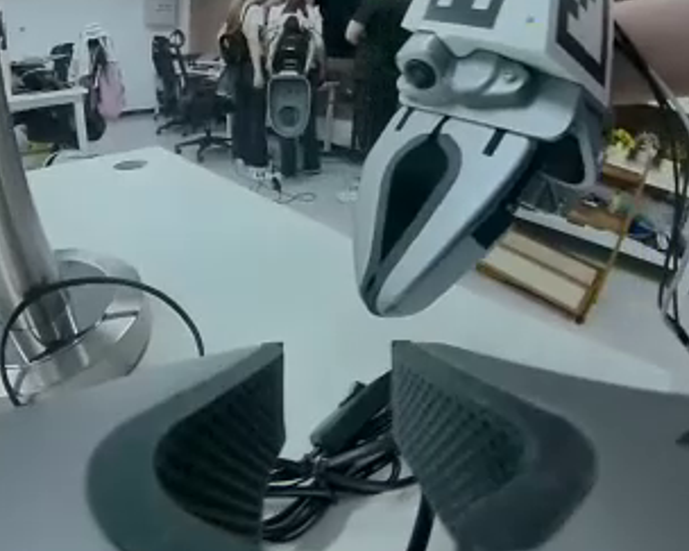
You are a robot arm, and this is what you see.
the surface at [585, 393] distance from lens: 70 millimetres.
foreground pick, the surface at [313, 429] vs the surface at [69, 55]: The surface at [313, 429].
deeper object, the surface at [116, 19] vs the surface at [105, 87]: The surface at [116, 19].
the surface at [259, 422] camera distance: 108 millimetres.
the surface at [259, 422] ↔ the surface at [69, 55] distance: 3119 millimetres.
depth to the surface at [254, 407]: 103 millimetres.
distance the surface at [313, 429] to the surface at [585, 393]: 147 millimetres.
